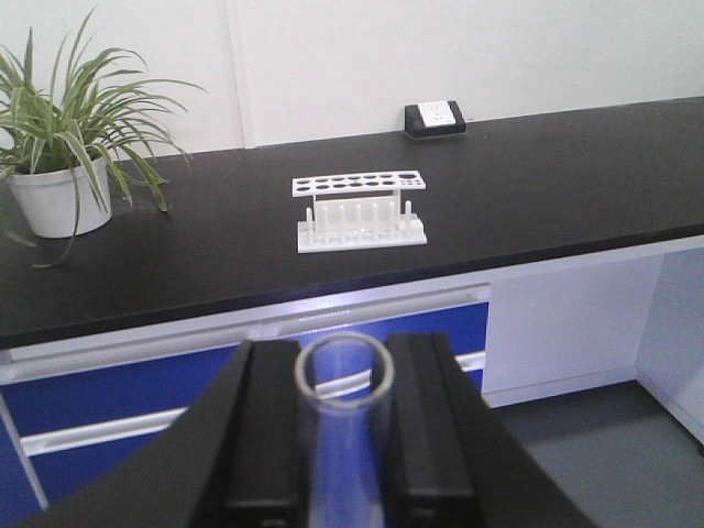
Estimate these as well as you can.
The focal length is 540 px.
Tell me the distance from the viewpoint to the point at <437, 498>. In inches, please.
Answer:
3.0 in
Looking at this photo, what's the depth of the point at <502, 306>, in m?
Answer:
1.384 m
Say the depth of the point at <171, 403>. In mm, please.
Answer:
875 mm
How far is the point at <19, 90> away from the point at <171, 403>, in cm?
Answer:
57.4 cm
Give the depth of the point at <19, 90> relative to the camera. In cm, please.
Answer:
90.9 cm
